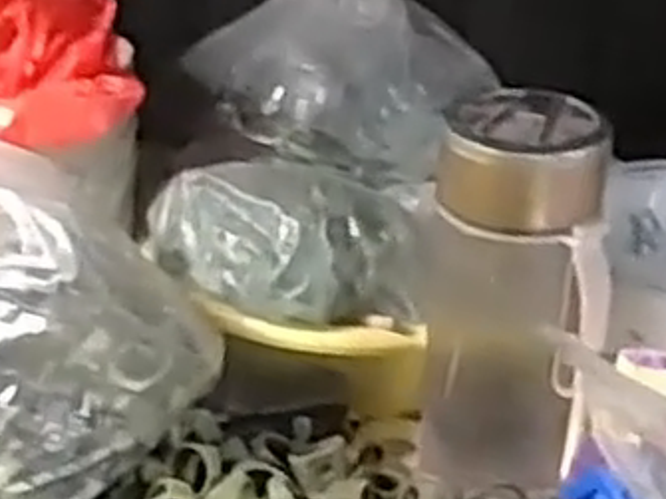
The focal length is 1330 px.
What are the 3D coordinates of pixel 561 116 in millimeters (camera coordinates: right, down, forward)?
(90, -52, 532)

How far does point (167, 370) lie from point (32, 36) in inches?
7.67

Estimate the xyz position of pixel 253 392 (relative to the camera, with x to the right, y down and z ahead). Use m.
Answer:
(-0.037, 0.066, 0.607)

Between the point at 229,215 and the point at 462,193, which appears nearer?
the point at 462,193

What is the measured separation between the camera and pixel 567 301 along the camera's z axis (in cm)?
53.3

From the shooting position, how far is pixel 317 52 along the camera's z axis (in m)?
0.71

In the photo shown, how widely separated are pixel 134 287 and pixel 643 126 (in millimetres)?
881

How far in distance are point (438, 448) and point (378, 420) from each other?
0.270 feet

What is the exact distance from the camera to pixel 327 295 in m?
0.60

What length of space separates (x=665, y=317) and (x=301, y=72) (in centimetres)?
24.0

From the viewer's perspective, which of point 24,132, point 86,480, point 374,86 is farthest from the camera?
point 374,86

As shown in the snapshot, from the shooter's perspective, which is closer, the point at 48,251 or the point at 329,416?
the point at 48,251

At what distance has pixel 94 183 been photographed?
641 mm

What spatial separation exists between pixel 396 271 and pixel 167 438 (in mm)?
140

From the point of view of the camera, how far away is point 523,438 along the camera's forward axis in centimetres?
56.7

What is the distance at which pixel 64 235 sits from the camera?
52.3 cm

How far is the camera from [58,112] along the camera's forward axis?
0.60m

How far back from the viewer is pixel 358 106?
0.70 metres

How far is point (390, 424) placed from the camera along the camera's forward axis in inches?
26.12

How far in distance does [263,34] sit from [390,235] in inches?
6.64

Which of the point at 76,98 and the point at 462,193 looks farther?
the point at 76,98

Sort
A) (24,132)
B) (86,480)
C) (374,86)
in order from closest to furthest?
(86,480)
(24,132)
(374,86)

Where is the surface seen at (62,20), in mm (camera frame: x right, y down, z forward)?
(-130, -110, 642)
